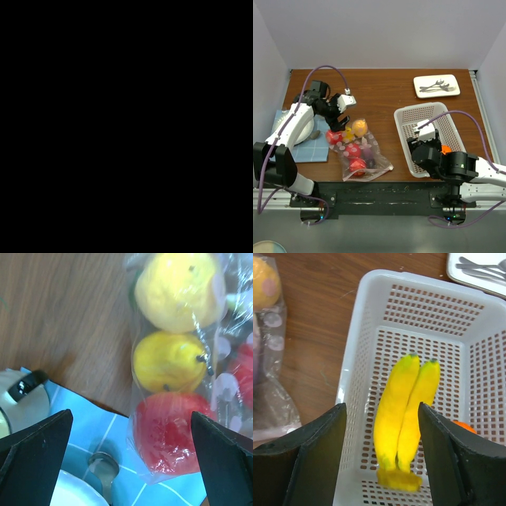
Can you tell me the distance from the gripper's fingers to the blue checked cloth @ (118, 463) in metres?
0.166 meters
